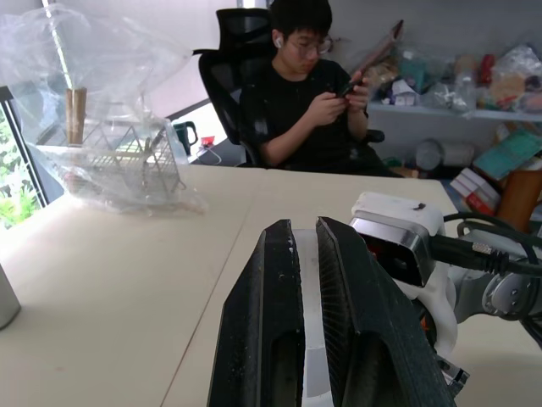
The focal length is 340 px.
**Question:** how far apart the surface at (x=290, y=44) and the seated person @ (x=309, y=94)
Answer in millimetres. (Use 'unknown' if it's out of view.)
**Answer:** 179 mm

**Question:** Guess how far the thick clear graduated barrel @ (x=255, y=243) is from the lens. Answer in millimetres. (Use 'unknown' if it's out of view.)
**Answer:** unknown

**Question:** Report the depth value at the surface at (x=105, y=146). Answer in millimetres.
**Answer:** I'd estimate 492 mm.

